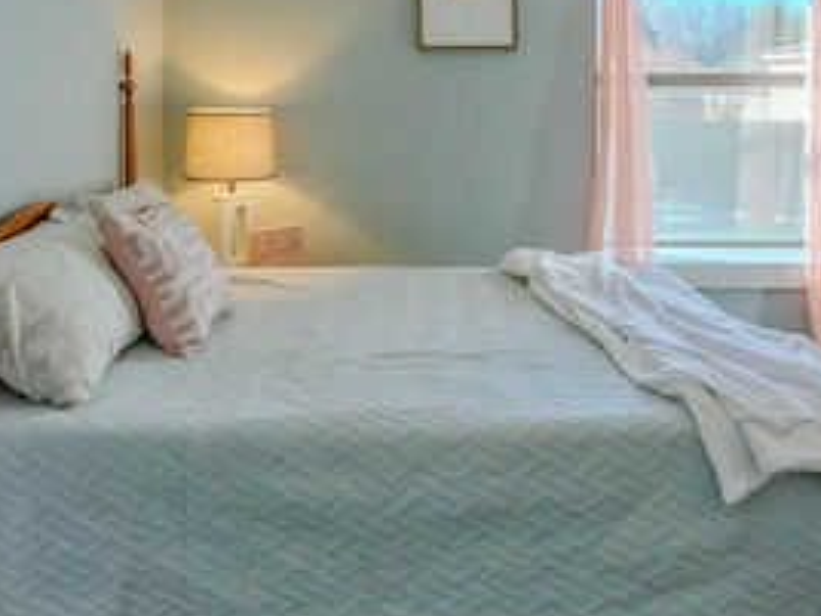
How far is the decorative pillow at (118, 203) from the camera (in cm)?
277.8
